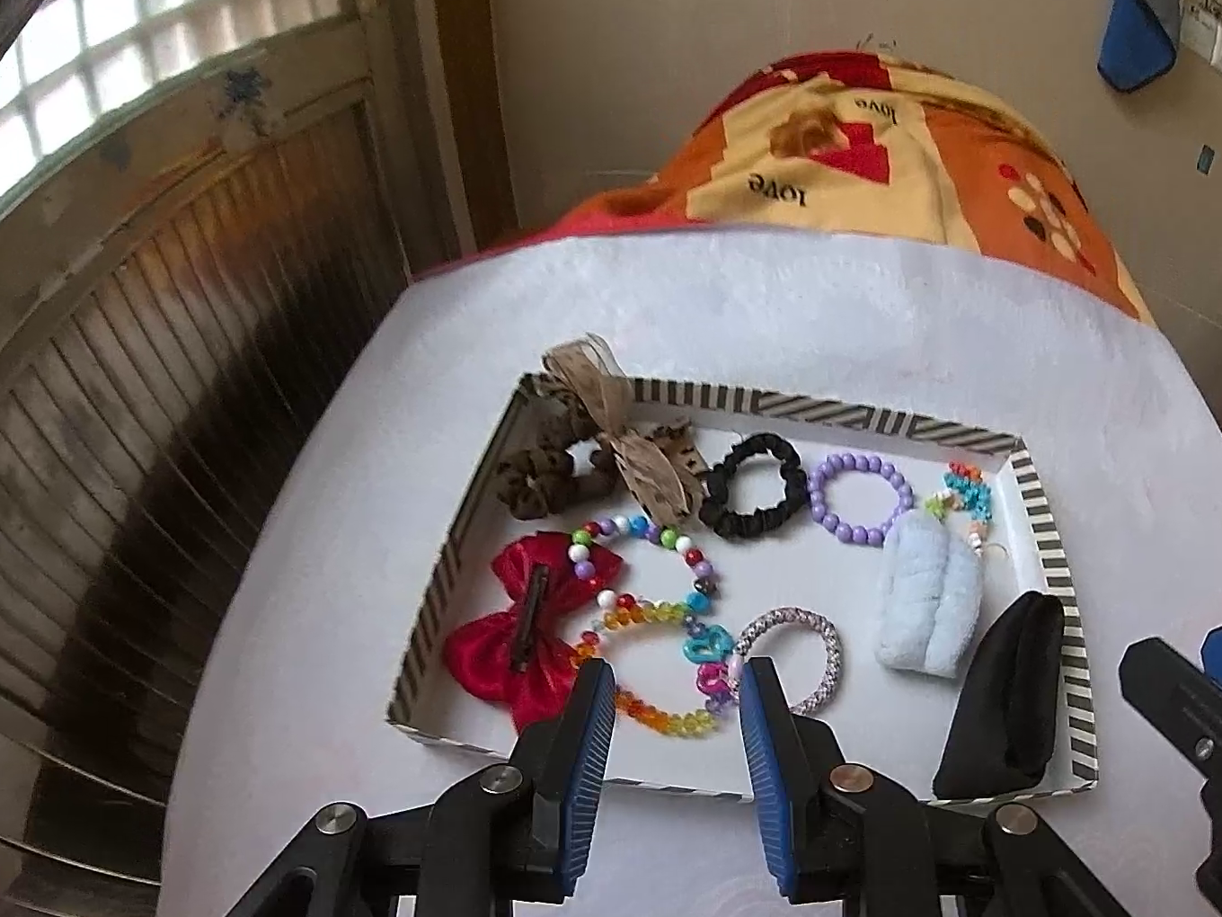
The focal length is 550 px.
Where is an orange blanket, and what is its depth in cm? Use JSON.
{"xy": [840, 141], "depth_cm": 45.2}
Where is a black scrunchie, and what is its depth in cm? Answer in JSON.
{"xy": [715, 515], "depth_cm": 29.5}
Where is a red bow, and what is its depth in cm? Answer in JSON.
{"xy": [476, 653], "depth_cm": 24.5}
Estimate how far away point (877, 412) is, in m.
0.318
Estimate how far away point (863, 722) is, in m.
0.245
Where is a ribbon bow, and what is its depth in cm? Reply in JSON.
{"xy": [580, 365], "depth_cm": 28.3}
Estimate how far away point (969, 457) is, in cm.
33.0
